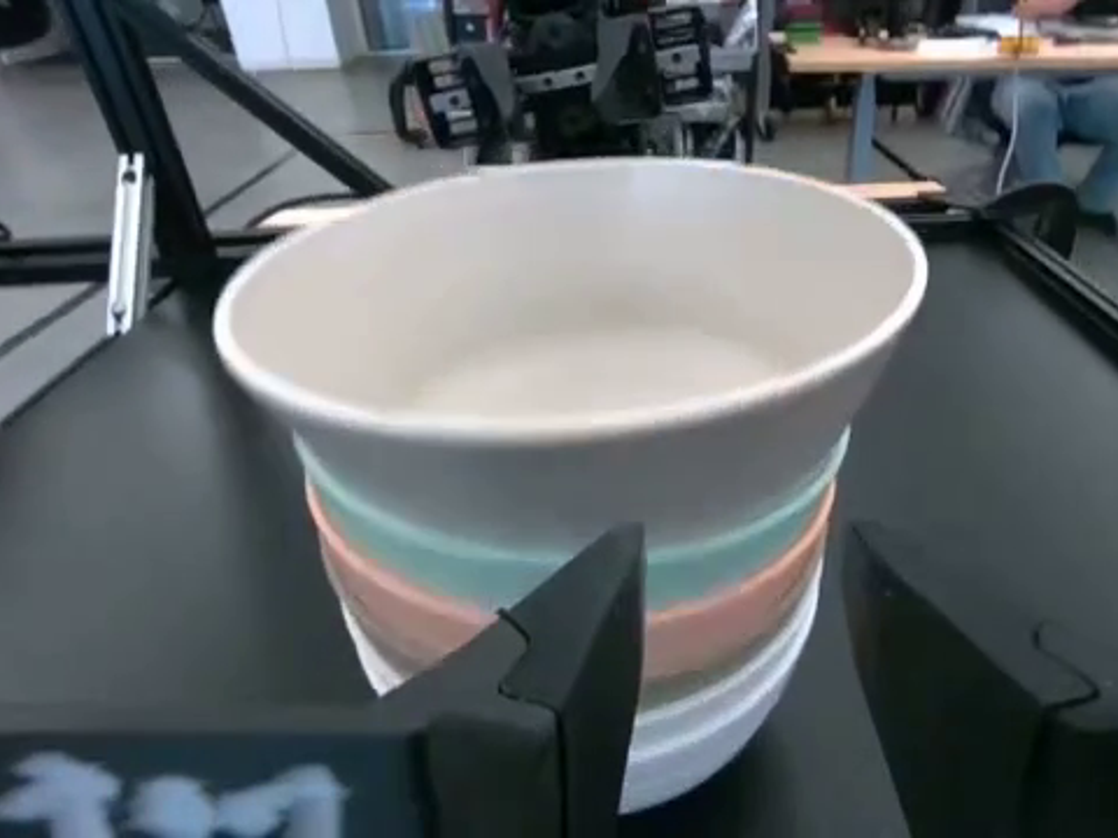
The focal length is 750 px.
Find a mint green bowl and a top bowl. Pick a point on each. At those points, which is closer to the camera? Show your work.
Mint green bowl: pixel (466, 571), depth ≈ 16.0 cm
Top bowl: pixel (564, 348), depth ≈ 27.7 cm
Compare the depths: 16.0 < 27.7
Closer to the camera: mint green bowl
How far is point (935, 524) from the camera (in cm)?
38.2
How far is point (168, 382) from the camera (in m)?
0.518
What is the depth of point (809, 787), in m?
0.269
